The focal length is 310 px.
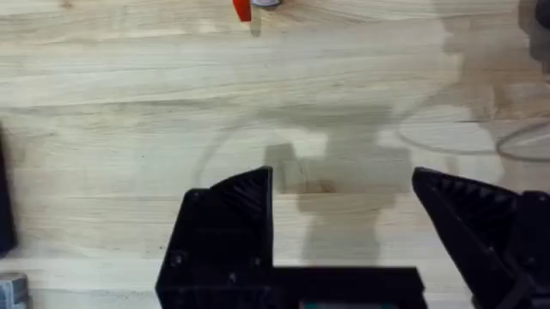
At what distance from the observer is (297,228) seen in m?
0.434

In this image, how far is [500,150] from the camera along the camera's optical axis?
40.9 cm

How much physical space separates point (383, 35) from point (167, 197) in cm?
37.7

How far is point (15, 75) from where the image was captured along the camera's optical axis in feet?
1.553

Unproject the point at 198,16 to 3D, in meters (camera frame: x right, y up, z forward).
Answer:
(-0.105, 0.201, 0.447)

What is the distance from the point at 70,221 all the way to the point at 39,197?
0.203 ft

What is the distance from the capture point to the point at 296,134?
43.4cm

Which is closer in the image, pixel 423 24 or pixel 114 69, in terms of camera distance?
pixel 423 24

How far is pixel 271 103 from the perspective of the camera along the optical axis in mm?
437

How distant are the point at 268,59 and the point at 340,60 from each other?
0.326ft

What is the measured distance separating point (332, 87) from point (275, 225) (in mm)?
206

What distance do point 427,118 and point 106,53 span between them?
46.3 centimetres

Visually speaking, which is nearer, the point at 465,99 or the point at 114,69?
the point at 465,99

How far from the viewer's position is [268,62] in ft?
1.436

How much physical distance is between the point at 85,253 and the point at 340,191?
1.263ft

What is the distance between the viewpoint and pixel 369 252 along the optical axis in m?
0.426

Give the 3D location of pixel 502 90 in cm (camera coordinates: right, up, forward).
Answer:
(30.0, 8.8, 40.9)

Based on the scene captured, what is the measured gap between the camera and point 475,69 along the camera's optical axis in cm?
41.2

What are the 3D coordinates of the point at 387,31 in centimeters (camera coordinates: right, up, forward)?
(15.5, 17.1, 42.2)

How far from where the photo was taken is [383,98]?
16.65 inches
